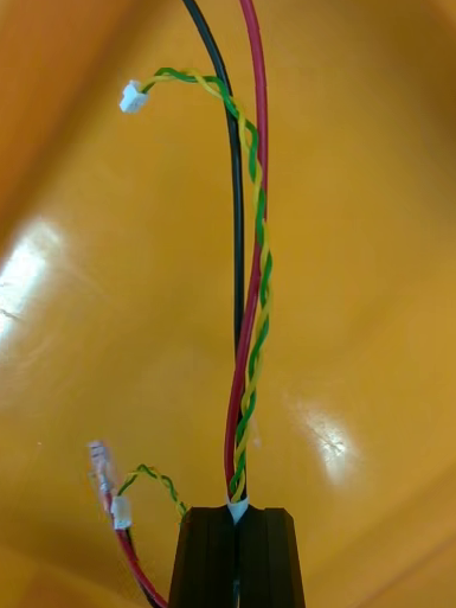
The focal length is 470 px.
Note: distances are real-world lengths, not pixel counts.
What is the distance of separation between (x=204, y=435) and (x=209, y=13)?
16.6 centimetres

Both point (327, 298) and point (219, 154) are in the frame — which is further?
point (327, 298)

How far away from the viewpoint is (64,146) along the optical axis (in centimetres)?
15.9

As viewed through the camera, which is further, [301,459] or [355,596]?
[355,596]

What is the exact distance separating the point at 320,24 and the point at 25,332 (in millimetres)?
155

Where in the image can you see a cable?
(251, 319)

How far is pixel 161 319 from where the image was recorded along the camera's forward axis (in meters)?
0.187

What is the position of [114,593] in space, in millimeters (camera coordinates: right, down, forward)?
(-63, 160, 261)

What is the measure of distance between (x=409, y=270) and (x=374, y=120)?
0.193 ft

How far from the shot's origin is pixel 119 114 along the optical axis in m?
0.155

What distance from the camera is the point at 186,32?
0.475ft

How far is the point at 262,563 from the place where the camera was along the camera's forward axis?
3.50 inches

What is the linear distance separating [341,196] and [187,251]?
0.060 metres

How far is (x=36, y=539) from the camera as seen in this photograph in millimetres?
242

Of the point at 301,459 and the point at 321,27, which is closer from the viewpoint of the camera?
the point at 321,27

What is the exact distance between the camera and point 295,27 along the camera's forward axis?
0.473 ft

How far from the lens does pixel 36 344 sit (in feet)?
0.629

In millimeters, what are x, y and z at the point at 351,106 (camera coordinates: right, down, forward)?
(41, -66, 154)
